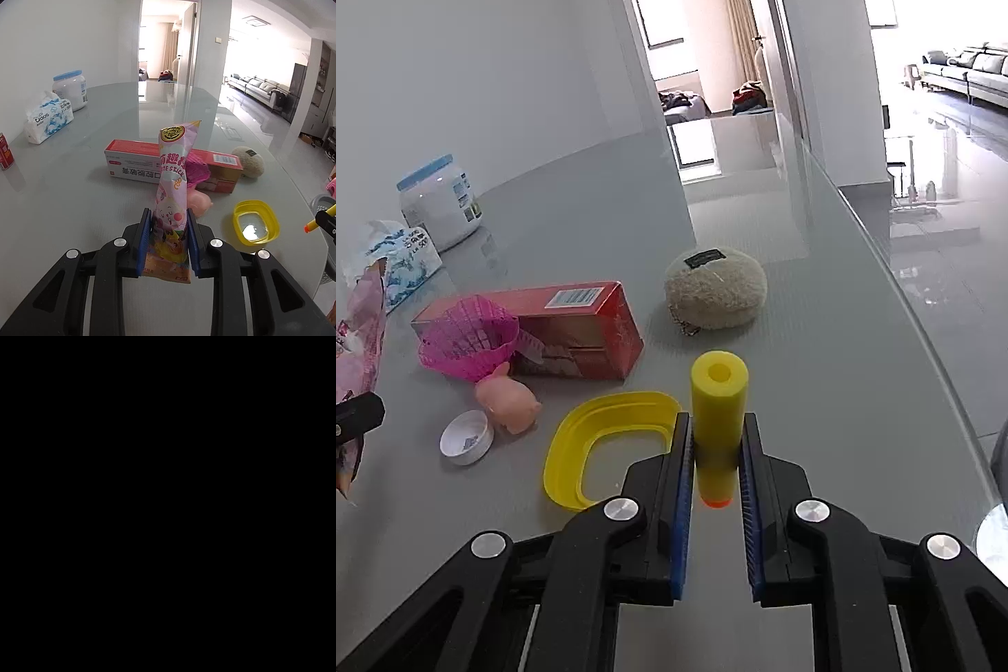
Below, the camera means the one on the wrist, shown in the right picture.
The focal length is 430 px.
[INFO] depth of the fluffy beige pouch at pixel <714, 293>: 25.3 centimeters.
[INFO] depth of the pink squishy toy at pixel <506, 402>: 23.6 centimeters.
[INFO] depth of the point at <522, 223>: 64.4 centimeters.
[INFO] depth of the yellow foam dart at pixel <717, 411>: 9.0 centimeters.
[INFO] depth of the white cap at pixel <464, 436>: 25.4 centimeters.
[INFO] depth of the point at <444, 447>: 24.1 centimeters.
